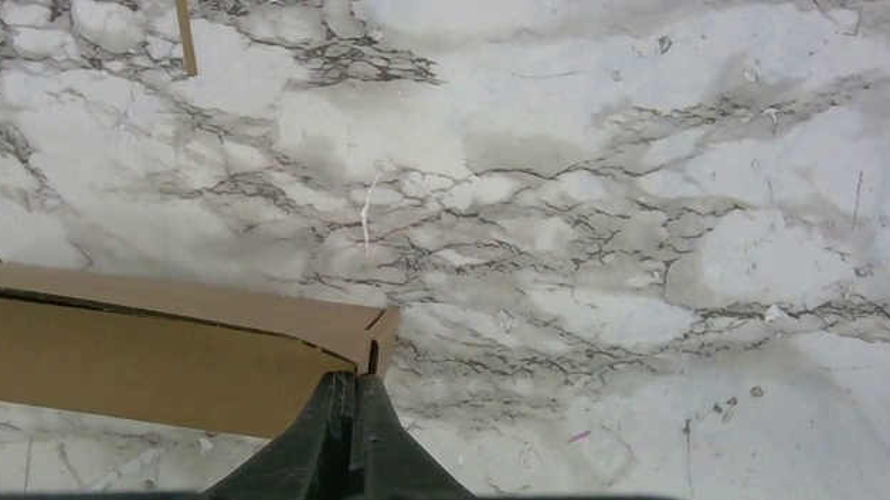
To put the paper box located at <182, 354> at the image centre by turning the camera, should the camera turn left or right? left
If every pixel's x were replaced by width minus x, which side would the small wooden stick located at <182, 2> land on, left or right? right
